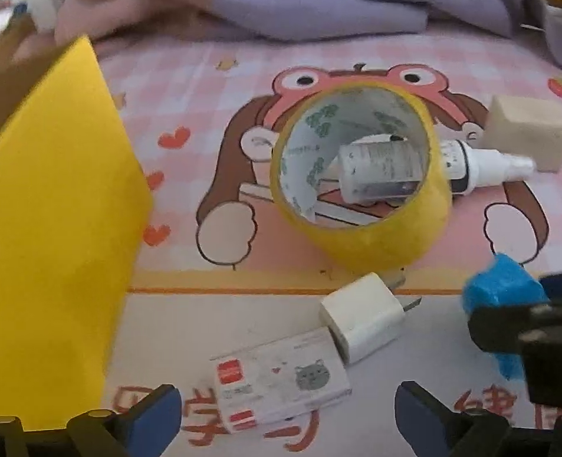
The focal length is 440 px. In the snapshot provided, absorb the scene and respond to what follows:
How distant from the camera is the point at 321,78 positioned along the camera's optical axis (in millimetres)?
338

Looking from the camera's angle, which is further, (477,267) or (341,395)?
(477,267)

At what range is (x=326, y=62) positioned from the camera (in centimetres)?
35.4

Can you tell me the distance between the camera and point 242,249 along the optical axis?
232 millimetres

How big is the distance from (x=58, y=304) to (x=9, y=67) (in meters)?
0.126

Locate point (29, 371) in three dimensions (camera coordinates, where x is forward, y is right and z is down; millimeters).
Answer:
(135, -92, 49)

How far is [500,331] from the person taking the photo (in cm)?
13.5

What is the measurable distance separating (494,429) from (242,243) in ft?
0.565

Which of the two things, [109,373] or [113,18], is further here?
[113,18]

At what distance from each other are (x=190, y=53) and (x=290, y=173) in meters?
0.243

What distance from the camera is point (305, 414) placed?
0.172 metres

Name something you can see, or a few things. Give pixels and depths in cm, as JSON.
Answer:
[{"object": "beige block", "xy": [531, 131], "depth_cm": 22.9}, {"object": "small card box", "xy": [283, 388], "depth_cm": 16.6}, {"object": "white charger plug", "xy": [363, 323], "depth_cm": 17.0}, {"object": "yellow tape roll", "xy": [372, 237], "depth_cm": 17.8}, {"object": "white spray bottle", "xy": [484, 167], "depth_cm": 22.4}]

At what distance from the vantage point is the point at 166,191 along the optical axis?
0.269 m

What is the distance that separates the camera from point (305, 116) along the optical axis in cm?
22.0

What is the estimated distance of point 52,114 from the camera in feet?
0.516

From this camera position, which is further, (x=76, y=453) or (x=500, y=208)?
(x=500, y=208)

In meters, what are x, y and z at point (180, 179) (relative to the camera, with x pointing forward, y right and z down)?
(0.275, -0.064, -0.032)

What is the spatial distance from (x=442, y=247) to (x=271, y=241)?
0.297 ft
